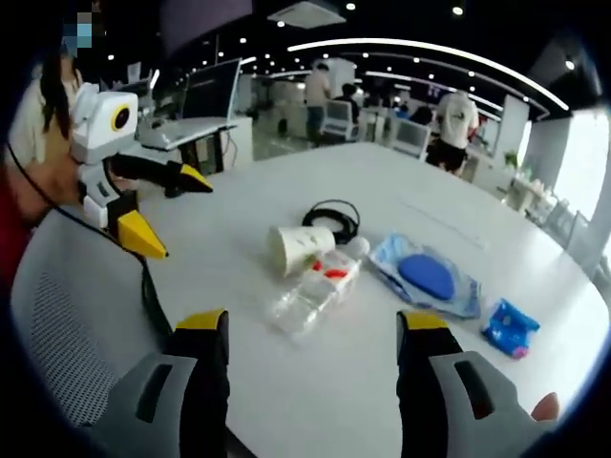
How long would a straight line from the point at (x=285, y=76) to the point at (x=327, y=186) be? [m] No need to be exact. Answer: 4.97 metres
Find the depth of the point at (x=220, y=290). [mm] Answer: 254 millimetres
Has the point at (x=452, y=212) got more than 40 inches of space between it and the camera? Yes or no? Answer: no
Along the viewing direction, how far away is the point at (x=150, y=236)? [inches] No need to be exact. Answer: 5 inches
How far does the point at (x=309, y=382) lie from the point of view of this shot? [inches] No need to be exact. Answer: 7 inches
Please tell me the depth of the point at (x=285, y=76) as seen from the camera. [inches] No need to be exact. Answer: 157 inches
